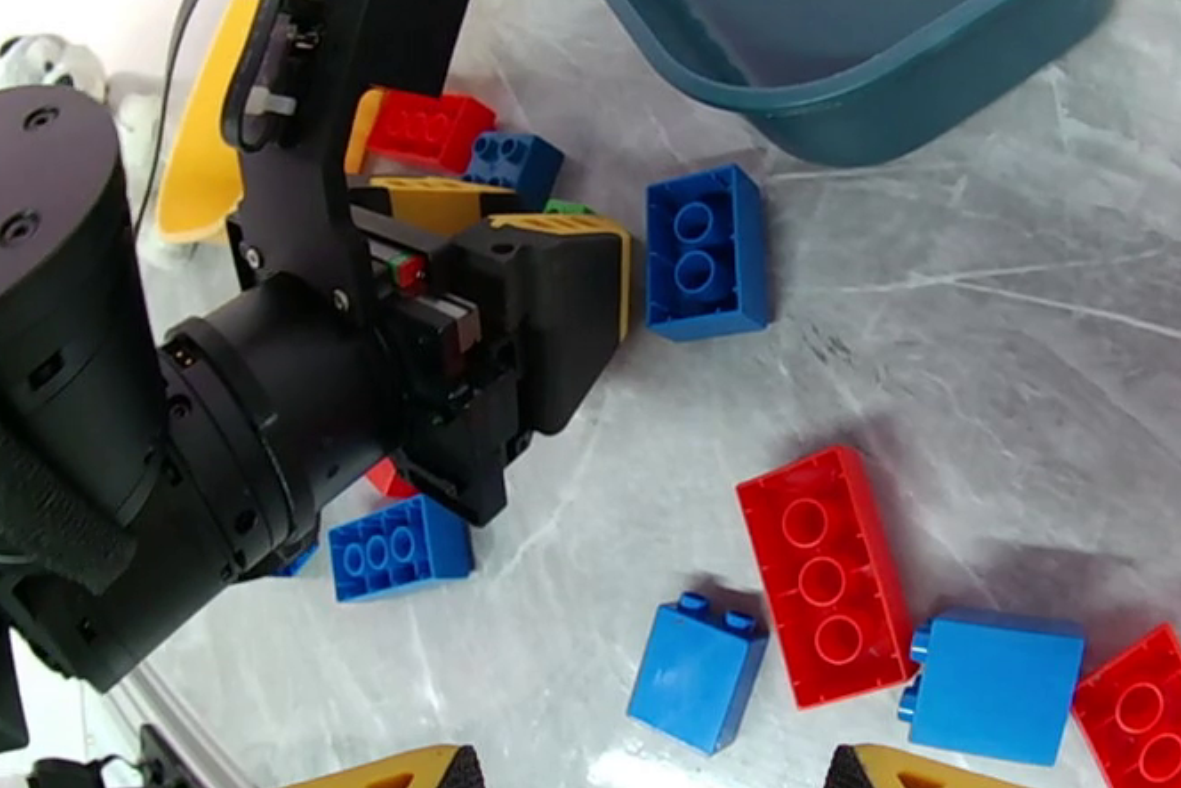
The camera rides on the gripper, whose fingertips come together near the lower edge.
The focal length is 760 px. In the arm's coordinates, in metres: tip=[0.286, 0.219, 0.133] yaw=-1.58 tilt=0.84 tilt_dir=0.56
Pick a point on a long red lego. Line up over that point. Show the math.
Long red lego: pixel (826, 575)
Where the gripper would land: (868, 669)
Offset right in the image ≈ -0.012 m
Offset up in the image ≈ 0.025 m
Image right, in the arm's axes = (cos(yaw), sin(yaw)) = (cos(-1.58), sin(-1.58)) = (-0.009, -1.000)
Image up, in the arm's axes = (-sin(yaw), cos(yaw)) = (1.000, -0.009)
Move = offset right · image right + offset up · image up = -0.012 · (-0.009, -1.000) + 0.025 · (1.000, -0.009) = (0.025, 0.012) m
Goal = tip + move = (0.286, 0.219) + (0.025, 0.012) = (0.311, 0.231) m
Length of the move = √(0.025² + 0.012²) = 0.028 m
Lined up to begin with (within 0.02 m)? 0.028 ≥ 0.02, so no
